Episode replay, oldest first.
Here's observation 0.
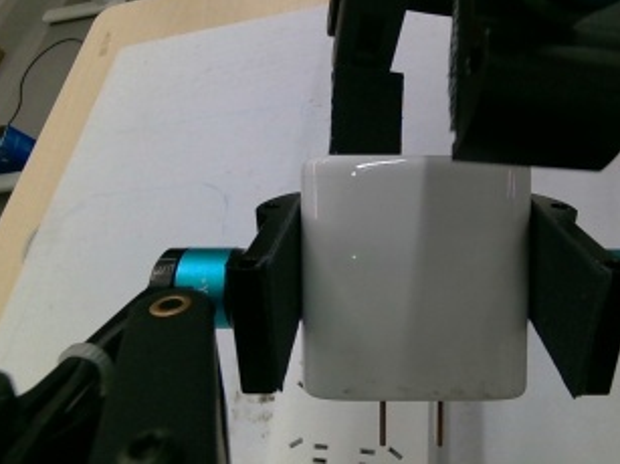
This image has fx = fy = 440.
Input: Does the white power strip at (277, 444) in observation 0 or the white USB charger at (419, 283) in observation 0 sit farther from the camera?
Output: The white power strip.
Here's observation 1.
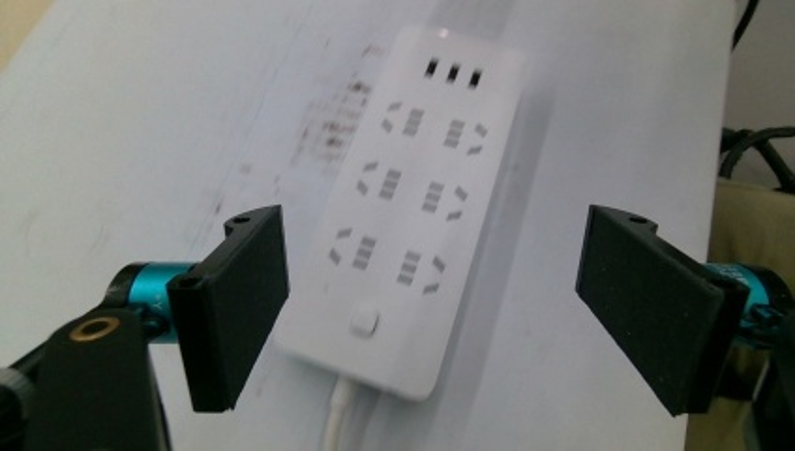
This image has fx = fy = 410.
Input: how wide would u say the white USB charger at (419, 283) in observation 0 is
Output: Roughly 46 mm.
